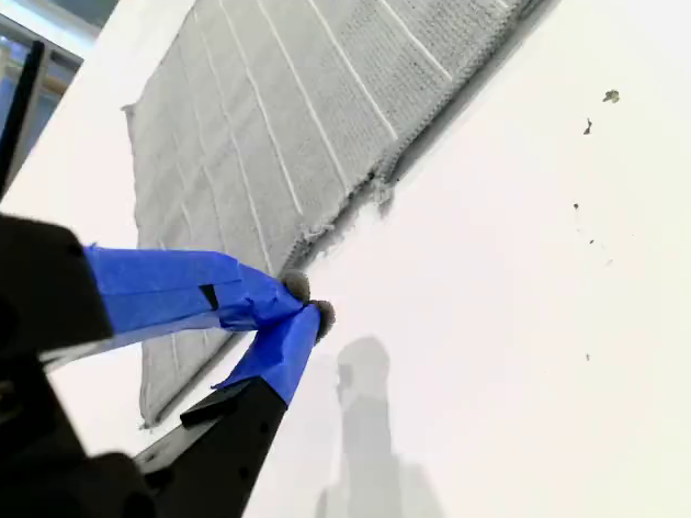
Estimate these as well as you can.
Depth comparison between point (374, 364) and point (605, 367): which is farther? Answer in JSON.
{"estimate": "point (374, 364)"}

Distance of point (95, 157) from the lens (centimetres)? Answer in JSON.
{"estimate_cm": 49.8}

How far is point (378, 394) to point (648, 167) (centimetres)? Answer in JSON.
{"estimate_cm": 8.9}

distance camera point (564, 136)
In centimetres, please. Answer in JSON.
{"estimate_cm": 12.3}

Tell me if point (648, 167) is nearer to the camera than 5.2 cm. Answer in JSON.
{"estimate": false}

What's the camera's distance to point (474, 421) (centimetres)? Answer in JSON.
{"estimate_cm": 11.9}

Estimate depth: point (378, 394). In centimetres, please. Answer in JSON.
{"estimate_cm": 14.3}

